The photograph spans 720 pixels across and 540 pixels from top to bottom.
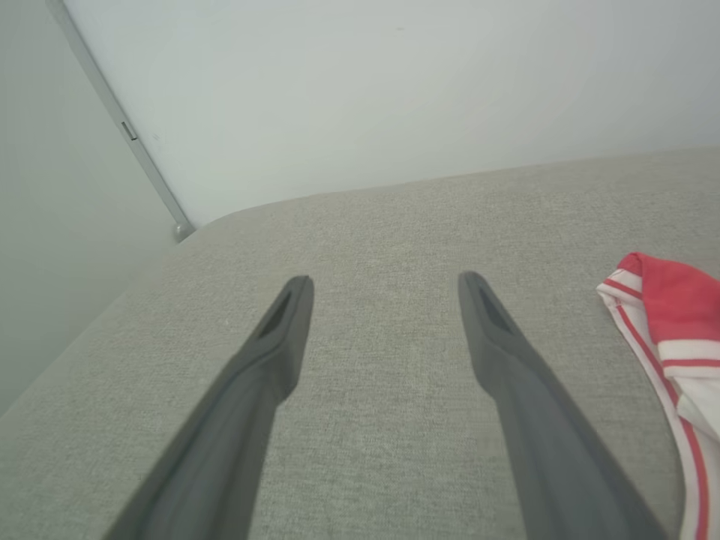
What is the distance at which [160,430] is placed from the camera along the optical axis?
24.1 cm

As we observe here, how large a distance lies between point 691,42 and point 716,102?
0.337 ft

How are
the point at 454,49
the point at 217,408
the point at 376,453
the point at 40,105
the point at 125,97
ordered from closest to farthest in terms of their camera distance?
the point at 217,408 < the point at 376,453 < the point at 454,49 < the point at 40,105 < the point at 125,97

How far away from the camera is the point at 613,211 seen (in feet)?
0.919

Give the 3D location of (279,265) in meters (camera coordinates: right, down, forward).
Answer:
(-0.075, -0.004, 0.357)

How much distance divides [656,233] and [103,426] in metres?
0.410

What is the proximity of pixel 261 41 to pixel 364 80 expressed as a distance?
7.04 inches

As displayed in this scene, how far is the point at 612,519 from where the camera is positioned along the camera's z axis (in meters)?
0.046

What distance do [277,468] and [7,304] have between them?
59.6 centimetres

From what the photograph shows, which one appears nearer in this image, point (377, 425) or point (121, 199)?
point (377, 425)

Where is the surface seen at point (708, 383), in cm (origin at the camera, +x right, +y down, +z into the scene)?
(15.5, 5.2, 14.3)

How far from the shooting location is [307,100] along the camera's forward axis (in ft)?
2.110

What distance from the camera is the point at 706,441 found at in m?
0.140

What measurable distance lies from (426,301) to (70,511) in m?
0.241

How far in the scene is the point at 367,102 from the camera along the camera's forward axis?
616mm

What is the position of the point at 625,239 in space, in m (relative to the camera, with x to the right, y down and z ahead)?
(0.197, -0.022, 0.249)

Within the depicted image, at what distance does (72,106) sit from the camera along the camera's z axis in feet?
2.160

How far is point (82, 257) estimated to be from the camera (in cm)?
67.2

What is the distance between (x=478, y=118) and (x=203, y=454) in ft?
2.059

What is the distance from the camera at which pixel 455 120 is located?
0.591 m

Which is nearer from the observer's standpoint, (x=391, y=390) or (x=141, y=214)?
(x=391, y=390)

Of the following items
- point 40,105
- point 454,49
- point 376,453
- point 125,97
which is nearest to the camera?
point 376,453

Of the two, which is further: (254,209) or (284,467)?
(254,209)
